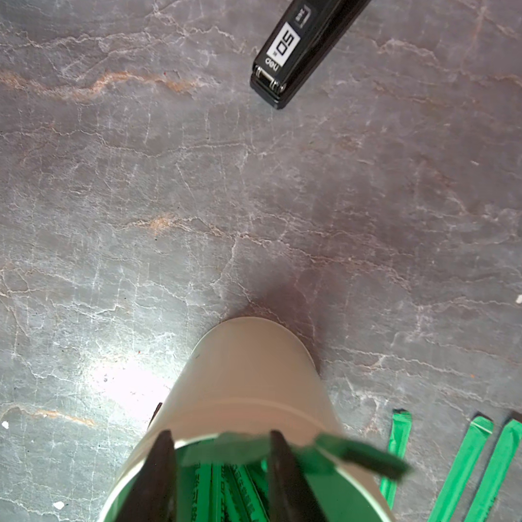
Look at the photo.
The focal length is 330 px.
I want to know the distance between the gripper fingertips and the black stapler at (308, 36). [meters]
0.222
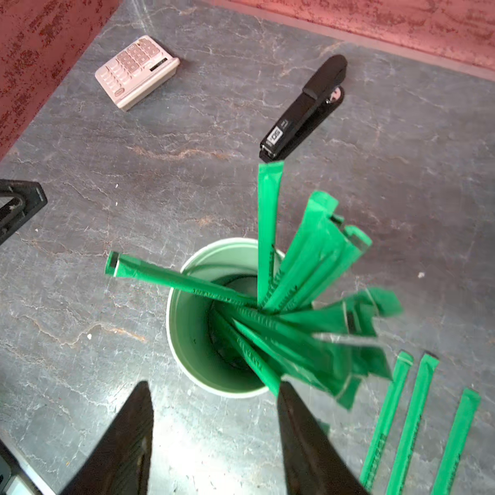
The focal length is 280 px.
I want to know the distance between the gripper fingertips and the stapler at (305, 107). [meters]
0.362
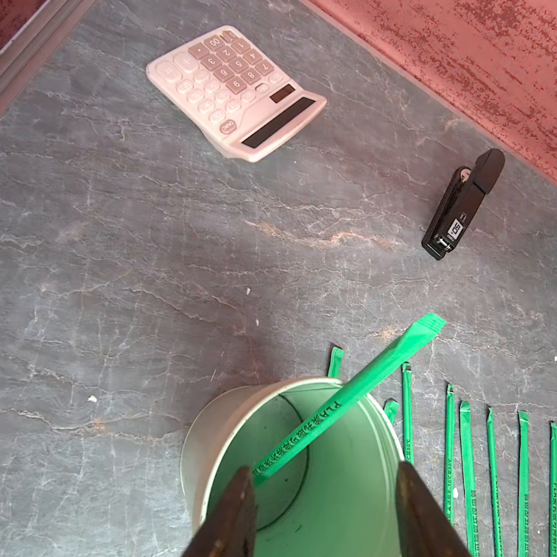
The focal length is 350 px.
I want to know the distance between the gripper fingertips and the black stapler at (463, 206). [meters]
0.387
